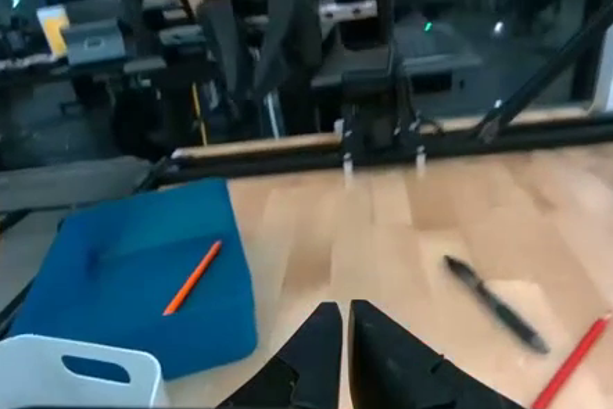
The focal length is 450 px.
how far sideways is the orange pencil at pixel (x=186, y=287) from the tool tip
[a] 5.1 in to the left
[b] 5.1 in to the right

a

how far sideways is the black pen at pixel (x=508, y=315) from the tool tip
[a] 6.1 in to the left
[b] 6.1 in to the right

b

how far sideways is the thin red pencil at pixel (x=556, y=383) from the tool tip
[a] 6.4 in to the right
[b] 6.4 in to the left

a

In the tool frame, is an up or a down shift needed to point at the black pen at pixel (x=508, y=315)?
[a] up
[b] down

b

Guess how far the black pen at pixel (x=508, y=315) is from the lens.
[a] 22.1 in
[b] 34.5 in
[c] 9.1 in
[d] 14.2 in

d

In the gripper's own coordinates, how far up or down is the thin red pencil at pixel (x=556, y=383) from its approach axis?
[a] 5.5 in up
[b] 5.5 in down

b

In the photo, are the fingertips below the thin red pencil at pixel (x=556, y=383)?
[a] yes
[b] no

b

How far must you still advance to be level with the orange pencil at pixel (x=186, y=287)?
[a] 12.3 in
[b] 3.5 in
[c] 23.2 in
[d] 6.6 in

a

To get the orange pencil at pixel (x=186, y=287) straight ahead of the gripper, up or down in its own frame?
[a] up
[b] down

b

